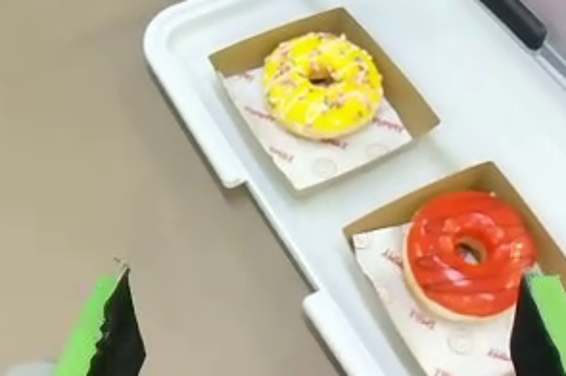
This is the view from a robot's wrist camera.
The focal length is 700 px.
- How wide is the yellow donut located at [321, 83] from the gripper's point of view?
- Probably around 9.1 centimeters.
